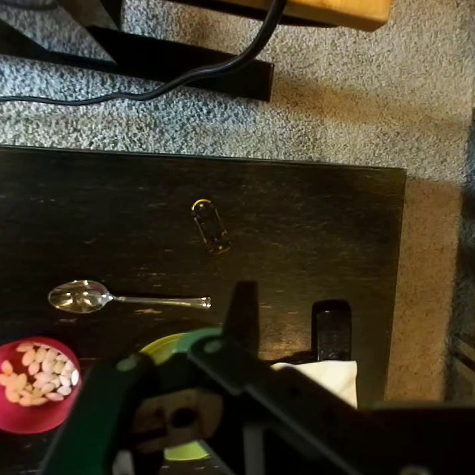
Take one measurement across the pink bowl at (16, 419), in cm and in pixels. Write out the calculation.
Physical size: about 12.1 cm
Edges: (17, 340), (36, 433)
Size in pixels = sqrt((36 - 17)^2 + (433 - 340)^2) = 95 px
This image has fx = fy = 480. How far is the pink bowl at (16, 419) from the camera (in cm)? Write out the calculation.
Depth = focal length * physical size / size in pixels = 480 * 12.1 / 95 = 61.1 cm
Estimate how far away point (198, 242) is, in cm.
63.8
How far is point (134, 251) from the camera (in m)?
0.622
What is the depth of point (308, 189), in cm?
65.6
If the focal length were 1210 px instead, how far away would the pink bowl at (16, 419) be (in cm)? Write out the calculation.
Depth = focal length * physical size / size in pixels = 1210 * 12.1 / 95 = 154.1 cm
